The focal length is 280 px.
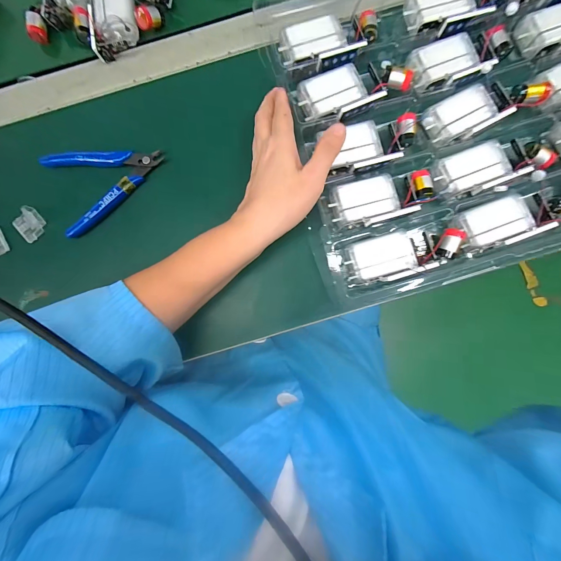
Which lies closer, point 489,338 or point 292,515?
point 292,515

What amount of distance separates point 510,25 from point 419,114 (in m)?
0.125

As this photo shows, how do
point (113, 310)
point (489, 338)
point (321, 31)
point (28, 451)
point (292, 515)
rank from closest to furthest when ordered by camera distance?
point (28, 451), point (292, 515), point (113, 310), point (321, 31), point (489, 338)

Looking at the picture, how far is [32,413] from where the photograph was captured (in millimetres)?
163

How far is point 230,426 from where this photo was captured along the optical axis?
0.610 feet

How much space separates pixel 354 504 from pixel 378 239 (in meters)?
0.203

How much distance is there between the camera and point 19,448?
14.6 centimetres

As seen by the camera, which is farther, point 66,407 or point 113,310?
point 113,310

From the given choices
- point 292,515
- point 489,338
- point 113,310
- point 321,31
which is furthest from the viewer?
point 489,338

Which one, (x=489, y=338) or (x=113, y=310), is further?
(x=489, y=338)

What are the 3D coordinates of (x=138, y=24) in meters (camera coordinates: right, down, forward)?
(-0.146, -0.264, 0.284)

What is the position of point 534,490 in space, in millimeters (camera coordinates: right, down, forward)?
(200, 166, 217)

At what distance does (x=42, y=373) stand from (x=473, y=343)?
1.456 metres

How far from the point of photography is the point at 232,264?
8.42 inches

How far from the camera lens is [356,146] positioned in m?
0.262

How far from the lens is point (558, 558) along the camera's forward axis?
0.550 feet

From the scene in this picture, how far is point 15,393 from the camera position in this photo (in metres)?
0.163

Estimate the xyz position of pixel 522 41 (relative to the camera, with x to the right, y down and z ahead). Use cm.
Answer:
(24.3, -24.0, 27.6)

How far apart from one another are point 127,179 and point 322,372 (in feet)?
0.910

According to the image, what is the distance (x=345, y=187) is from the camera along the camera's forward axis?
259mm

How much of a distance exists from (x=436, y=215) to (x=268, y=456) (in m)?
0.255

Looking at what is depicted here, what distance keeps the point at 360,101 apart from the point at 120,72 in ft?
0.840

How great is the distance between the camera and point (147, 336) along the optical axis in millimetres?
214
